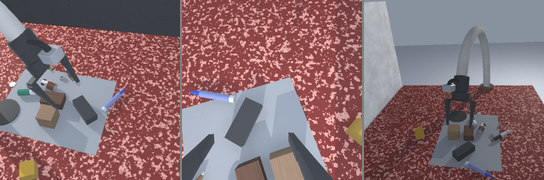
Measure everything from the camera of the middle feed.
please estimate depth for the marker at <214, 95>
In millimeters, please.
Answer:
roughly 245 mm
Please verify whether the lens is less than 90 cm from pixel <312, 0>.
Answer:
yes
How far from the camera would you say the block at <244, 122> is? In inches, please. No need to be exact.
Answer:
roughly 9 in
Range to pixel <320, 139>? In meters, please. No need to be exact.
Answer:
roughly 0.24 m
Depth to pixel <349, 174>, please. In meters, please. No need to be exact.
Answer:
roughly 0.22 m
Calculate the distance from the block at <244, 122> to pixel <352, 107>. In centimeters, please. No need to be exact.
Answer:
roughly 22 cm
